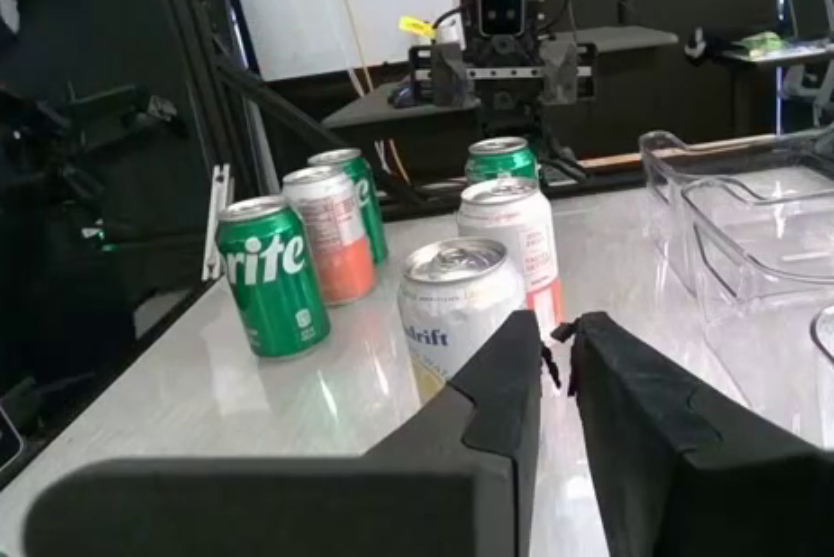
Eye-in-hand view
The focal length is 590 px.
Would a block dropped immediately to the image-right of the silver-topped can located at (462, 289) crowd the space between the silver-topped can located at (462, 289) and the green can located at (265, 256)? no
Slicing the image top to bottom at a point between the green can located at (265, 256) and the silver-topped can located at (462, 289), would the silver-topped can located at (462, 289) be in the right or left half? right
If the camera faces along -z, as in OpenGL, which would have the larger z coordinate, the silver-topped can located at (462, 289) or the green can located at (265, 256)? the silver-topped can
